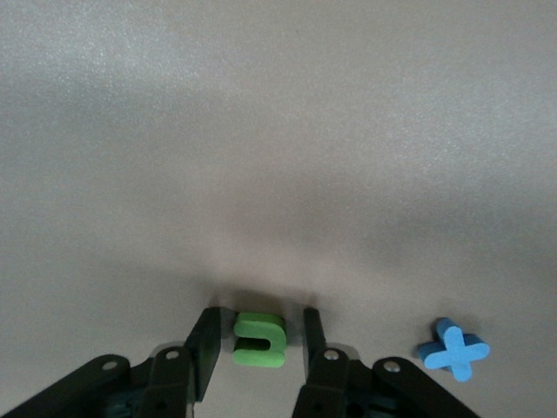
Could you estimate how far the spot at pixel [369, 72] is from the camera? 13.3 centimeters
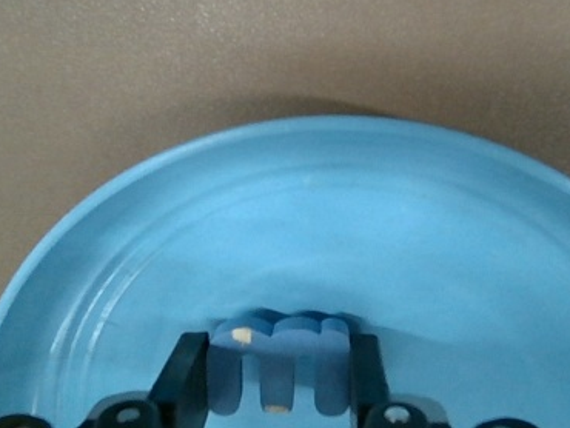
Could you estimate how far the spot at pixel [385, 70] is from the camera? 15.0 centimeters
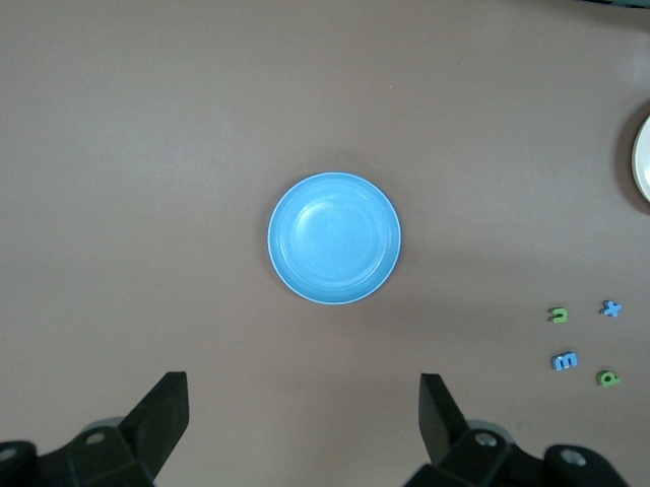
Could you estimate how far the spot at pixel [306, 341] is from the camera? 63.4 centimeters
